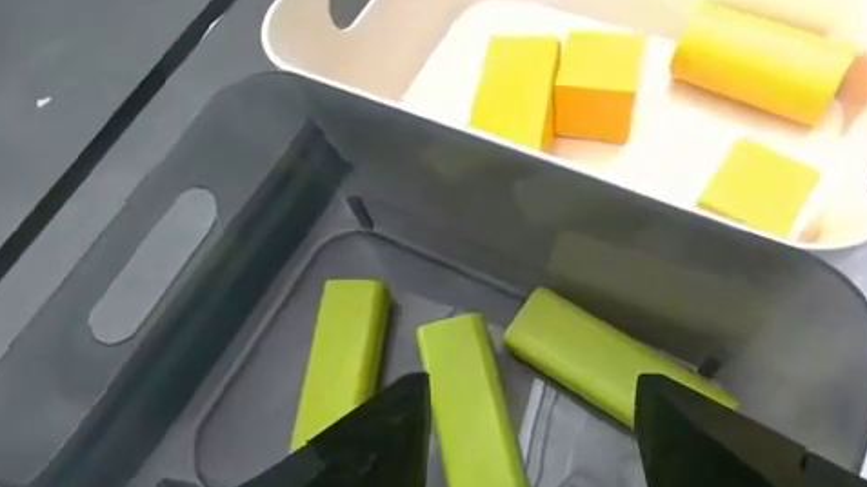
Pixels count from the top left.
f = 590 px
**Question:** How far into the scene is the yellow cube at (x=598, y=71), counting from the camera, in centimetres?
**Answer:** 23 cm

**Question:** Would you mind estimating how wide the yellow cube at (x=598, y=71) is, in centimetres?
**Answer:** 3 cm

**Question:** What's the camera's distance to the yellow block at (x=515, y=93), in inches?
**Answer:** 9 in

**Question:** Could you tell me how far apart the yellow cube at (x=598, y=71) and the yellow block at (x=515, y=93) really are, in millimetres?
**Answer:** 33 mm

